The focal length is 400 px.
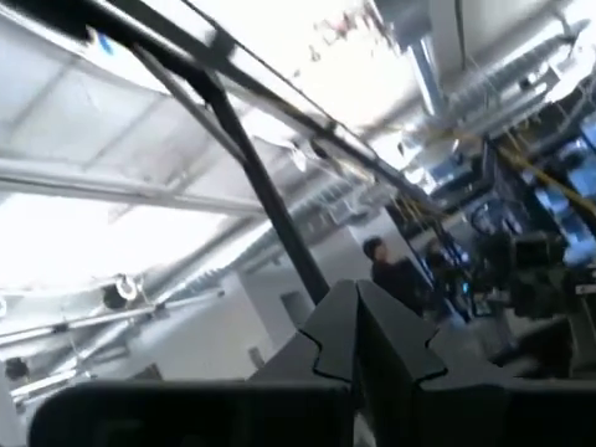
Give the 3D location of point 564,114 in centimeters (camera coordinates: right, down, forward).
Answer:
(357.5, -145.8, 515.7)

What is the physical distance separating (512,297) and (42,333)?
5.10 m

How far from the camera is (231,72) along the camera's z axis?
1.76 meters

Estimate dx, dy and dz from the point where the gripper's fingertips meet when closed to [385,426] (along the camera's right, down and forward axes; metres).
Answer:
(0.000, 0.019, -0.034)

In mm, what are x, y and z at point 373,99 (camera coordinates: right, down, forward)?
(781, -1275, 4117)

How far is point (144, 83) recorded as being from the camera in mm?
2811

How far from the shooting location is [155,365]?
5.48 meters

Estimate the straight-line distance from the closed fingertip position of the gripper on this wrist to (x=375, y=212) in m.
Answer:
5.58

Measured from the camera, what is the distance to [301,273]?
0.83 metres

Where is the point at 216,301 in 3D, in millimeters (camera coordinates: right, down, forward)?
(-1144, 1104, 5786)

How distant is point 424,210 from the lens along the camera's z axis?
208.99 inches

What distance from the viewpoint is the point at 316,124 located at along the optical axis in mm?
2506

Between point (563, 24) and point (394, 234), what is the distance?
3036mm

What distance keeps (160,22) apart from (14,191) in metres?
2.11

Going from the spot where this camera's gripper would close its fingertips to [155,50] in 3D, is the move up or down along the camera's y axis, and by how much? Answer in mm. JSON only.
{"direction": "up", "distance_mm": 361}

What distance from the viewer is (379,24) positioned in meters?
2.93

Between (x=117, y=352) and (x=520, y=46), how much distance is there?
6110 mm

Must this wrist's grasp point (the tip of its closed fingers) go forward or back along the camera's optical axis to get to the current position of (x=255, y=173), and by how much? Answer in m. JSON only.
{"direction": "forward", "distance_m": 0.792}

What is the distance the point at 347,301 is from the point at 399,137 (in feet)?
16.37

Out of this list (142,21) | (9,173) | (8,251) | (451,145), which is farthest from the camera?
(451,145)

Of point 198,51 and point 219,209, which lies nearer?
point 198,51

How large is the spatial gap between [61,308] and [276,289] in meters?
2.67

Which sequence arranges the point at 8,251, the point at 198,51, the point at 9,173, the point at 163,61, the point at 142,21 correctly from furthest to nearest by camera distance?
the point at 8,251
the point at 9,173
the point at 198,51
the point at 142,21
the point at 163,61

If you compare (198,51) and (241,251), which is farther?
(241,251)

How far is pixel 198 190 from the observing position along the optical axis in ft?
14.02

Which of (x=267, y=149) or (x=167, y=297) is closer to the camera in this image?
(x=267, y=149)

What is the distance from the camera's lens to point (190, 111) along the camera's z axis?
2.920ft
